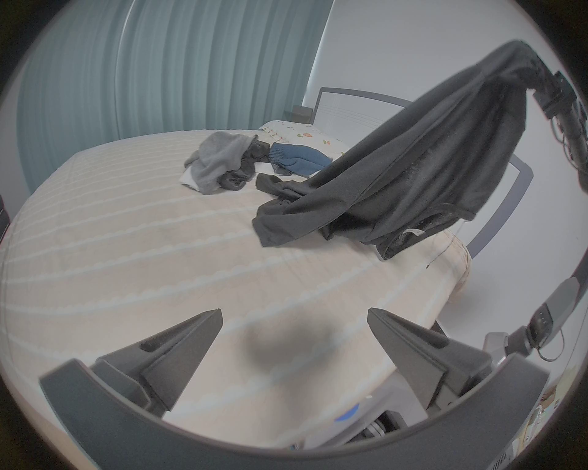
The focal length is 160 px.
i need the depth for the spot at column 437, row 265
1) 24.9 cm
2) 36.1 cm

2) 36.1 cm

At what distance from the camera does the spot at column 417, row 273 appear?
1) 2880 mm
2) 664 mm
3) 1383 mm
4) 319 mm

4) 319 mm

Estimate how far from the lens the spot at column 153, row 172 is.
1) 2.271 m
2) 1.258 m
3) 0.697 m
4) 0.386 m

4) 0.386 m

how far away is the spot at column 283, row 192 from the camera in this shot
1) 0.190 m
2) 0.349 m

2) 0.349 m

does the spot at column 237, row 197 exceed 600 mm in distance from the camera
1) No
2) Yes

1) No

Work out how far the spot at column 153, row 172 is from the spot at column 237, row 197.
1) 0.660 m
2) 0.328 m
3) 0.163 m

2) 0.328 m

